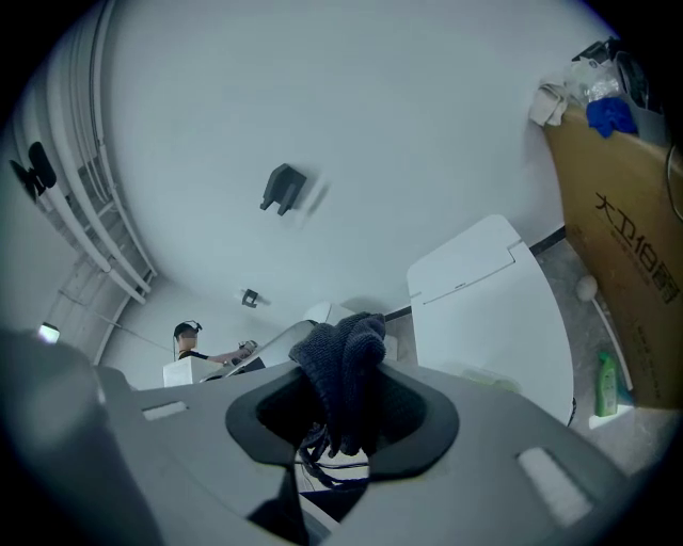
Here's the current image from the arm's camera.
<question>How far does the camera sit from point (408, 291)?</question>
<answer>38.9 inches</answer>
<question>Estimate the distance from the camera to point (365, 180).</question>
<answer>20.3 inches</answer>
<question>At what distance from the camera does point (334, 242) appear?</question>
<answer>30.4 inches</answer>
<question>8 inches: is point (443, 181) farther than that from the camera? Answer yes or no.</question>
<answer>yes</answer>
<question>How far into the scene is point (343, 179), counting from the camera?</question>
<answer>20.7 inches</answer>
<question>How far away from the viewer does point (261, 266) sit?</question>
<answer>40.1 inches</answer>
